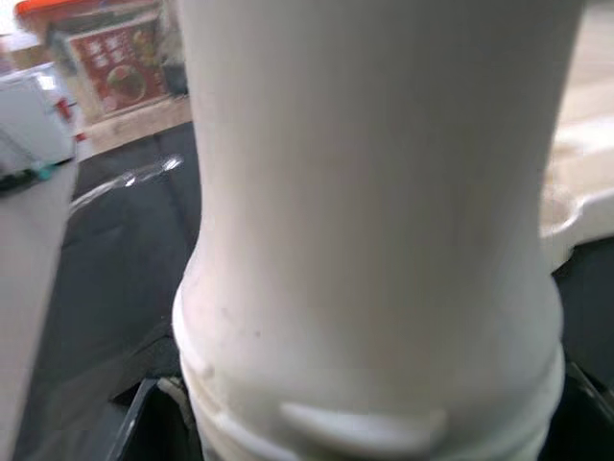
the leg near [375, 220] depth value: 0.07m
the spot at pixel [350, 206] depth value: 0.08m
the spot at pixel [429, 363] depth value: 0.06m
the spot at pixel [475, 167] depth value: 0.08m
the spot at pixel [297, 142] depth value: 0.11m
